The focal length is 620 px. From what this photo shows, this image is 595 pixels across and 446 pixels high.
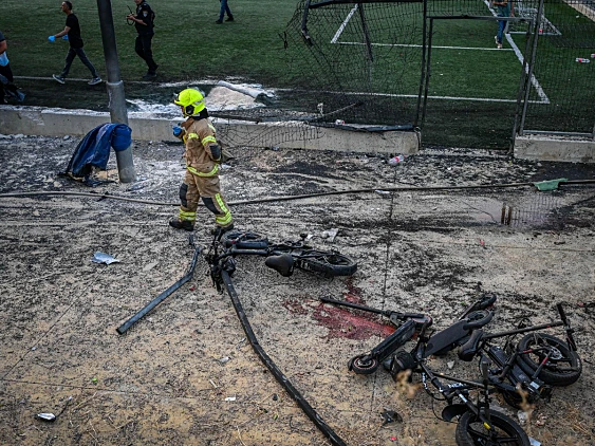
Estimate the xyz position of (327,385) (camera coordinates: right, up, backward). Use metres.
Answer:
(0.25, -1.36, -5.15)

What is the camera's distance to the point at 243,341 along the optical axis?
5719 millimetres

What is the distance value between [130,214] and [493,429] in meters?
5.54

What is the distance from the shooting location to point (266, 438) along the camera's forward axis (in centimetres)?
466

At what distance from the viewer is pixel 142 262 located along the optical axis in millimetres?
7061

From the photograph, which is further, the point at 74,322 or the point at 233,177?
the point at 233,177

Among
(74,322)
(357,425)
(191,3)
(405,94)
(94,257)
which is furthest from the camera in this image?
(191,3)

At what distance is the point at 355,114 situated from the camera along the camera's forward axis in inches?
429

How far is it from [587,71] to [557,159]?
503 cm

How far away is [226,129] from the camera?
10.3 metres

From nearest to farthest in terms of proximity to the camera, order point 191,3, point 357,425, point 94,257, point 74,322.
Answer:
point 357,425 → point 74,322 → point 94,257 → point 191,3

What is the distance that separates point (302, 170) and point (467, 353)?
4.94 metres

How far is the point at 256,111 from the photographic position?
37.3 ft

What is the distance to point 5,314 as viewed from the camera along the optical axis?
20.3ft

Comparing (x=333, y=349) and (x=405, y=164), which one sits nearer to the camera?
(x=333, y=349)

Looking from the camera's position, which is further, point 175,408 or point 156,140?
point 156,140

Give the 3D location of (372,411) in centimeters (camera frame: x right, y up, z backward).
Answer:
(60, -149, -486)

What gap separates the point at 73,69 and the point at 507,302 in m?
12.0

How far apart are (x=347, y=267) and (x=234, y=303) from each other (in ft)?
4.09

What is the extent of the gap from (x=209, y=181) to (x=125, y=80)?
24.3 feet

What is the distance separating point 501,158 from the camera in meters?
9.71

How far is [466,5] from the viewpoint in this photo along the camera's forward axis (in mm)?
15297

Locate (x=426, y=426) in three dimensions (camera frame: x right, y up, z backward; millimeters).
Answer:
(994, -1568, -4707)
